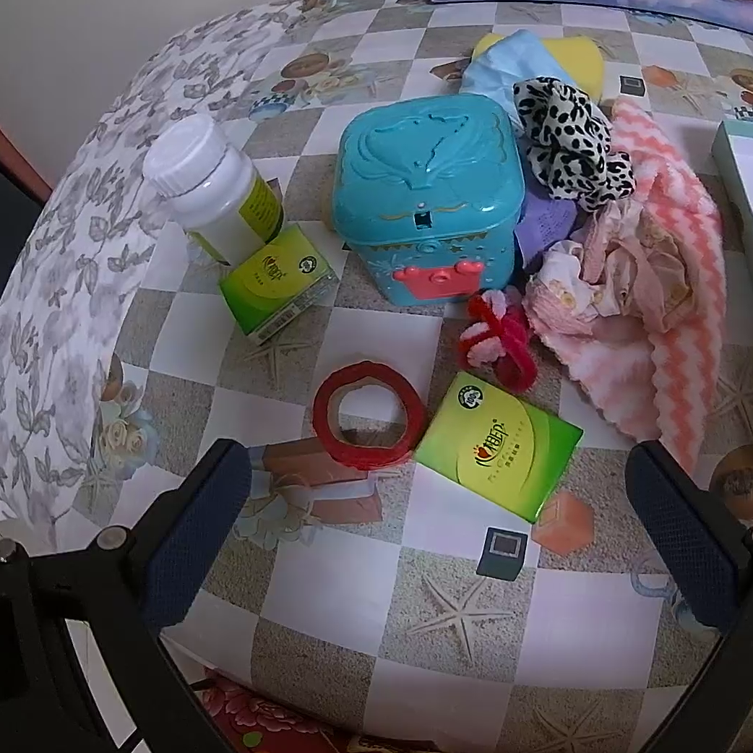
<question>If the arm was aimed at the white bottle at (213, 188) but stopped at the red-and-pink fuzzy twist, on which side of its target did it miss, left or right?</question>
<answer>Right</answer>
<question>Which side of the frame, right or left, is free of the yellow sponge?</question>
<answer>Left</answer>
<question>Suppose the green tissue pack gets towed away from the white bottle at (213, 188). Which side of the green tissue pack is at the back, left or right?</question>
<answer>Left</answer>
